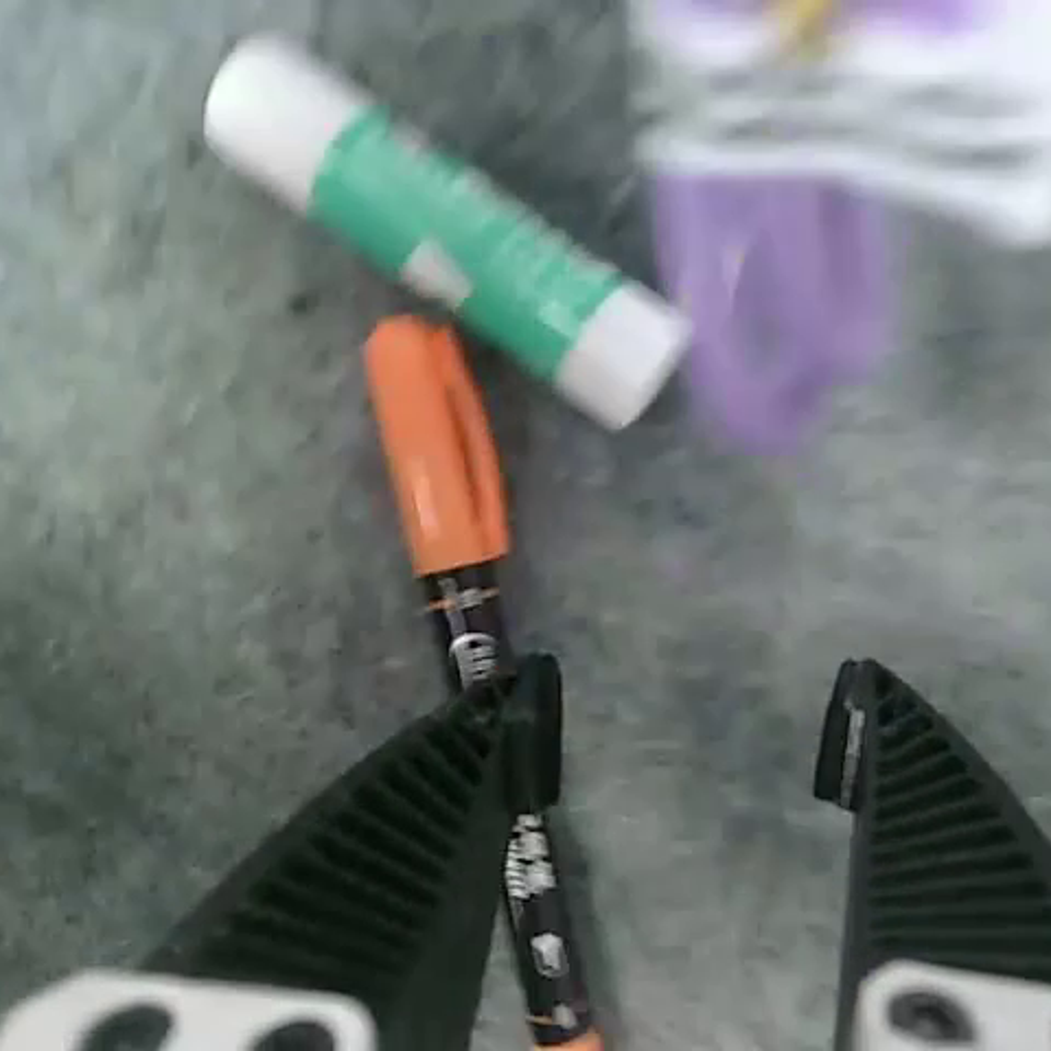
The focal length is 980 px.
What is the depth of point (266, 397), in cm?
17.0
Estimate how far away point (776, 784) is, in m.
0.163
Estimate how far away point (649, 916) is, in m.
0.161
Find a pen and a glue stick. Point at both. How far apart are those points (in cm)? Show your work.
Pen: pixel (439, 449), depth ≈ 16.0 cm
Glue stick: pixel (287, 121), depth ≈ 15.7 cm
Difference across the image ≈ 5.7 cm
Depth difference = 16.0 - 15.7 = 0.3 cm
Straight-line distance = sqrt(difference across the image^2 + depth difference^2) = sqrt(5.7^2 + 0.3^2) = 5.7 cm
